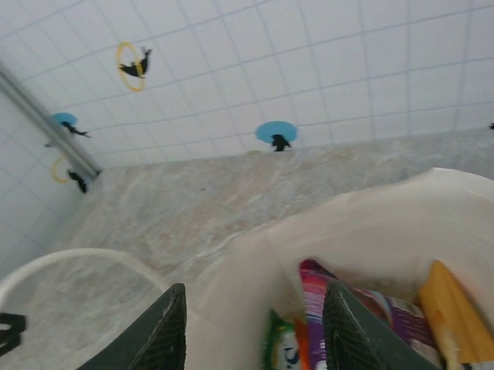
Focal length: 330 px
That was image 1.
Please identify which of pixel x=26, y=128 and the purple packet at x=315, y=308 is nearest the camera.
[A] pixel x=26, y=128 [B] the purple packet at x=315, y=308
[B]
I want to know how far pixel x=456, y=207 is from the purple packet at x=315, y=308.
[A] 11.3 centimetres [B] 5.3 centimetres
[A]
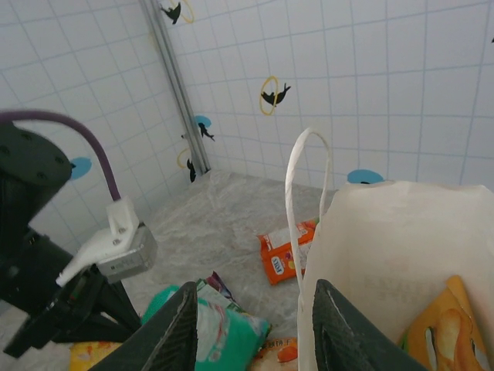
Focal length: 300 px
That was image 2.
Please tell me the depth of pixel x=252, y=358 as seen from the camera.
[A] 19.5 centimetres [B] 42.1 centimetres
[B]
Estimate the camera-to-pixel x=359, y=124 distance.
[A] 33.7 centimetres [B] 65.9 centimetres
[B]
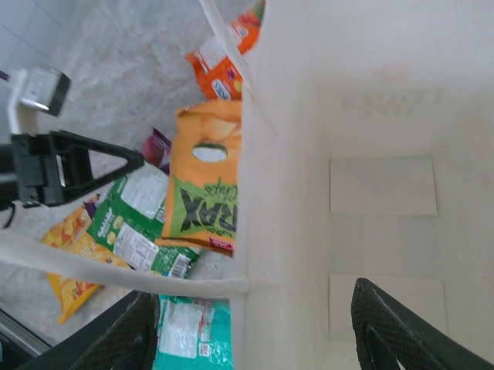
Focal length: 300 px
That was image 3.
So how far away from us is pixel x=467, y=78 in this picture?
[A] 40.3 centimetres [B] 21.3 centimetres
[B]
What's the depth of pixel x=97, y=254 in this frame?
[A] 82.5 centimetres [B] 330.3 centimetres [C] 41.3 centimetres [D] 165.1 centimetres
[C]
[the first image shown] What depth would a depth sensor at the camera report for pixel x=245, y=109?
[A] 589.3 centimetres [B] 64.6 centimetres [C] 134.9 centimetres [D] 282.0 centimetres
[B]
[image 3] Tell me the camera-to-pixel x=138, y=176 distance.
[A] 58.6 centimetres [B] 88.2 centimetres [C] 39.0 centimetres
[C]
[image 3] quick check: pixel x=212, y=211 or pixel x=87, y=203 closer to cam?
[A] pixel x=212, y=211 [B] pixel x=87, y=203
[A]
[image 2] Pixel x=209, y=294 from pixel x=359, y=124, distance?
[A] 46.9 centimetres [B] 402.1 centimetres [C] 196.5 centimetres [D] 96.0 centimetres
[A]
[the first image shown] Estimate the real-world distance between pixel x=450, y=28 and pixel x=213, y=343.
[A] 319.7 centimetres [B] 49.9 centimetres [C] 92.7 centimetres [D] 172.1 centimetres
[B]
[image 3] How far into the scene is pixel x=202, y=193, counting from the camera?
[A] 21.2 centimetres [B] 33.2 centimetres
[B]
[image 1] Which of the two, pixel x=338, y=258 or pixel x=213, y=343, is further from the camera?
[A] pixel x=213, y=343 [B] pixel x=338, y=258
[B]
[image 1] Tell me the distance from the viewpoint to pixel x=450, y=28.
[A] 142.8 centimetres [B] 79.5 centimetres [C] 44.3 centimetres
[C]
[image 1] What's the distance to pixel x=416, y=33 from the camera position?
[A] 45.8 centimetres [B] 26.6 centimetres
[A]
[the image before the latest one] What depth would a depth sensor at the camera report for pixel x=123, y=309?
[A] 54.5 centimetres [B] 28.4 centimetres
[B]
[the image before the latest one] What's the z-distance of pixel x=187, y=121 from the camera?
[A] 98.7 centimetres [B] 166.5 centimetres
[A]
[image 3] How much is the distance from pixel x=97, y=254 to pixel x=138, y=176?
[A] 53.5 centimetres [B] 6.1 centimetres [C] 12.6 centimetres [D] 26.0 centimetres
[C]
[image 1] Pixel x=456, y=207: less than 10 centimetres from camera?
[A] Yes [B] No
[B]
